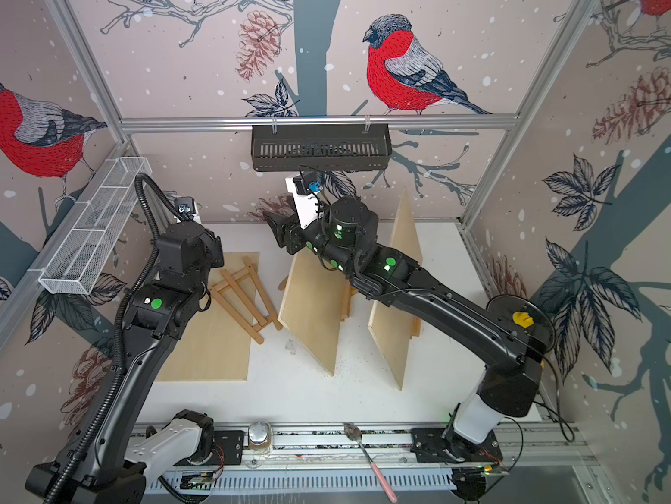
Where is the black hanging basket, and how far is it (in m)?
(272, 150), 0.949 m
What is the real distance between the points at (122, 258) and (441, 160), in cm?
110.7
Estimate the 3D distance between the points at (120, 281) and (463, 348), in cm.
95.8
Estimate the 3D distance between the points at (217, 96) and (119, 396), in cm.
81.0
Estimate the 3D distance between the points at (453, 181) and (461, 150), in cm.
13.1
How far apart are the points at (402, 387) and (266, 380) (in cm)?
35.6
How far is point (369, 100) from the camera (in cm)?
92.8
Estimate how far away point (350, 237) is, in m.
0.458
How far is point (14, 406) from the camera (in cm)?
62.2
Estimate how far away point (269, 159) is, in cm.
93.8
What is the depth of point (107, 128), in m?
0.923
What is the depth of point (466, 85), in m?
0.888
